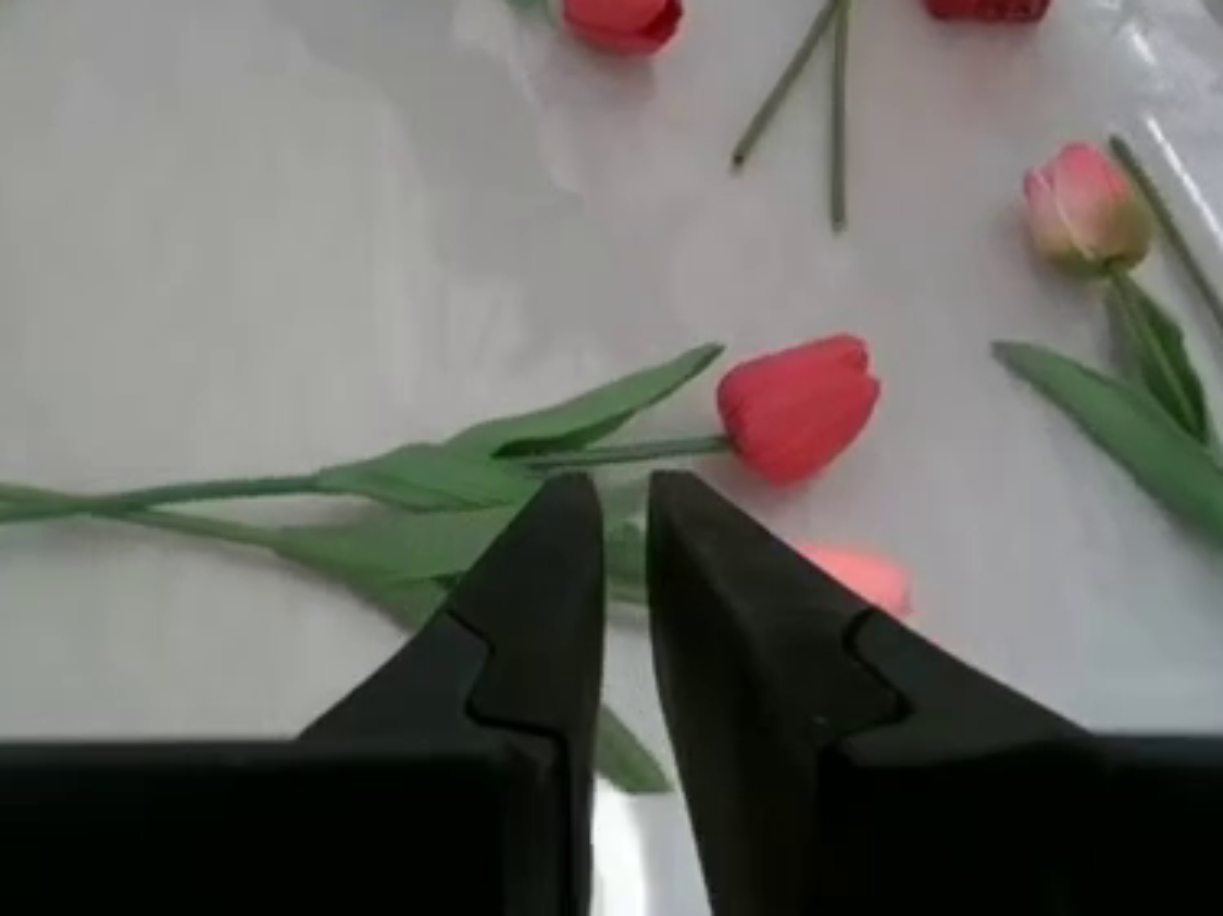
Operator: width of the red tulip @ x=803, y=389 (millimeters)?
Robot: 44 millimeters
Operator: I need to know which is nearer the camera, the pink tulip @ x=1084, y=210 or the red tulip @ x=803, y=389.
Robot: the red tulip
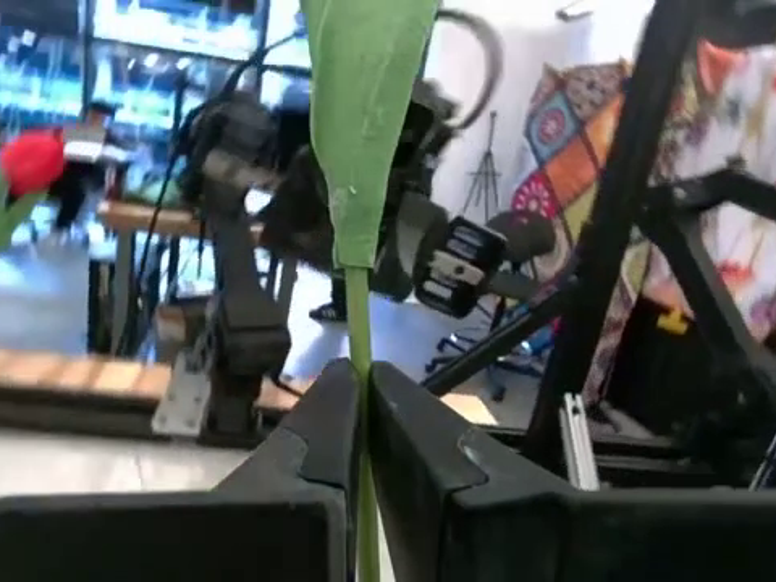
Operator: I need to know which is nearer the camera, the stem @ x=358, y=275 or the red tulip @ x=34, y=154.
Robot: the stem
